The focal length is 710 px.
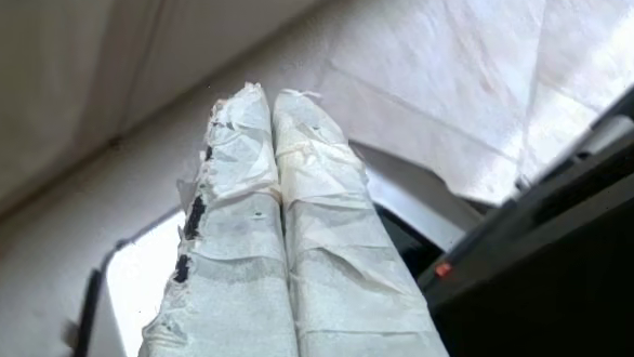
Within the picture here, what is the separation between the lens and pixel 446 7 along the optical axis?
1.203 meters

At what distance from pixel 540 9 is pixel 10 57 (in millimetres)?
1065

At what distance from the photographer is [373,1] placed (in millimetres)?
1138

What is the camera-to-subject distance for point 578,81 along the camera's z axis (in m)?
1.255

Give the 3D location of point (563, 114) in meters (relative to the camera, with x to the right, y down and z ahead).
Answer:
(0.392, -0.106, 1.209)

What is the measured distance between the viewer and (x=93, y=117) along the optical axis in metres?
0.681

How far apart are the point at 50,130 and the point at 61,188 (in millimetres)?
300

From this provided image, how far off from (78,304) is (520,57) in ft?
2.710

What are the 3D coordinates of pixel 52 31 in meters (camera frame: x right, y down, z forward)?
(-0.176, -0.098, 0.449)

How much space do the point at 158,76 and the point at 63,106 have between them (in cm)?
21.7

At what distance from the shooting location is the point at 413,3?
117.2cm

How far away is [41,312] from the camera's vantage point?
756 mm

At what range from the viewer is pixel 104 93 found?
2.157 feet

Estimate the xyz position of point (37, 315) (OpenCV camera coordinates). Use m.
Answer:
(-0.310, 0.153, 0.753)

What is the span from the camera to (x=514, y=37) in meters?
1.240

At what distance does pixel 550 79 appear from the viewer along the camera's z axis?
1.232 m

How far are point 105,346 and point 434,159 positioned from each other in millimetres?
653
